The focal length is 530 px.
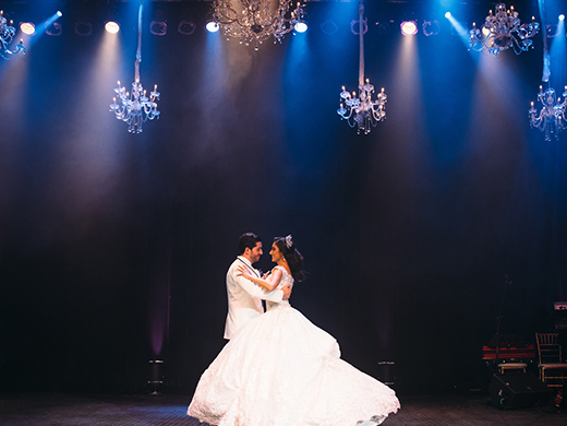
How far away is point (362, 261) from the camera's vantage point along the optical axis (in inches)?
297

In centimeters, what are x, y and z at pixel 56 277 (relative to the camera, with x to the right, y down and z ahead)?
(-328, 94, 751)

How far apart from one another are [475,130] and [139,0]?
17.0 feet

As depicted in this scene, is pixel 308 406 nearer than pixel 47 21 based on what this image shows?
Yes

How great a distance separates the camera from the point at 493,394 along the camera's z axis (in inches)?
242

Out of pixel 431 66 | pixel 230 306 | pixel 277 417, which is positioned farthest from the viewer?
pixel 431 66

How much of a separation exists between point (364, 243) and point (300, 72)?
2.69 metres

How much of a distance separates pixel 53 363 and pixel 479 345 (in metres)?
6.04

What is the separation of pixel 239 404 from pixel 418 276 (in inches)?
169

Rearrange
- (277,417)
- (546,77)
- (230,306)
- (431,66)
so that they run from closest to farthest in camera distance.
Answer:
(277,417), (230,306), (546,77), (431,66)

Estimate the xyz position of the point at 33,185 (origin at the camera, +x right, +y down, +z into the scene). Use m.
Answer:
(-3.72, -0.41, 7.76)

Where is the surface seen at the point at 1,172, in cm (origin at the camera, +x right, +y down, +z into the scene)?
(-418, -61, 773)

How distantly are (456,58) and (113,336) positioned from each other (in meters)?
6.44

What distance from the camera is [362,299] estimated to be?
7.49m

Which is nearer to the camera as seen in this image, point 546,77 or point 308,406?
point 308,406

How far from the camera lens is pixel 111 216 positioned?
7630mm

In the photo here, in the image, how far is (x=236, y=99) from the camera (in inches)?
309

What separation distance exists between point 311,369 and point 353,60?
17.2 ft

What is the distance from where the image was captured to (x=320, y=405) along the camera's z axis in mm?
3943

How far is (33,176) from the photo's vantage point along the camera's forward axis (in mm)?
7783

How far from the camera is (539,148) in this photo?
7917 millimetres

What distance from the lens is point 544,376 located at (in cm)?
680
